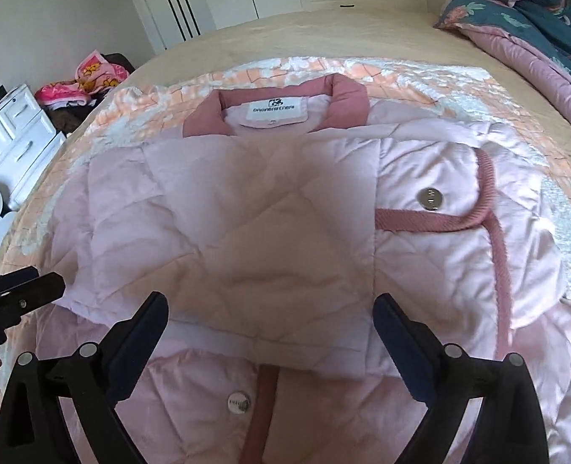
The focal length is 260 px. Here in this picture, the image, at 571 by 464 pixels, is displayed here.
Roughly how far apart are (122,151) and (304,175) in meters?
0.204

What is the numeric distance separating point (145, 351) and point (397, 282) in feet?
0.386

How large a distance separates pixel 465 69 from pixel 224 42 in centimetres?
82.5

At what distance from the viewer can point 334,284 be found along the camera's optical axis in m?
0.129

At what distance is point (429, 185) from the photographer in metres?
0.134

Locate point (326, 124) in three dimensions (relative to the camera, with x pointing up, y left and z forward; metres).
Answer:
(0.110, -0.044, 0.248)

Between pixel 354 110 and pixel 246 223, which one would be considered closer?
pixel 246 223

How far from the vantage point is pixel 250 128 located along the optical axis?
0.967 feet

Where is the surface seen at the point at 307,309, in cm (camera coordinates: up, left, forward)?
(-3.9, -1.1, 12.5)

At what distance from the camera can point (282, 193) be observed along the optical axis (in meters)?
0.153

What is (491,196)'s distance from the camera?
11.3 cm

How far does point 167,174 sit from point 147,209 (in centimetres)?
3.4

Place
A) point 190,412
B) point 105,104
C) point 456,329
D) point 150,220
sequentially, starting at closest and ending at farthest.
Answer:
point 456,329, point 190,412, point 150,220, point 105,104

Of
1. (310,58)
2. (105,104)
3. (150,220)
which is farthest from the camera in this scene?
(105,104)

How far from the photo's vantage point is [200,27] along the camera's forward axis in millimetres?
2095

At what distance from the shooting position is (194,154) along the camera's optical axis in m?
0.186

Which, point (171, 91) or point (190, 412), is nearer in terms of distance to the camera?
point (190, 412)

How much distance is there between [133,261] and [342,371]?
139mm

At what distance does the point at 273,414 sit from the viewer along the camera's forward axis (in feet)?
0.402

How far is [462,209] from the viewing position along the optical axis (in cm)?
11.8

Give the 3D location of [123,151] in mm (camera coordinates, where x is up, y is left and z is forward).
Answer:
(85, 170, 226)

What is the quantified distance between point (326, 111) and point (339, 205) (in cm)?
19.2

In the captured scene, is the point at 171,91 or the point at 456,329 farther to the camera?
the point at 171,91
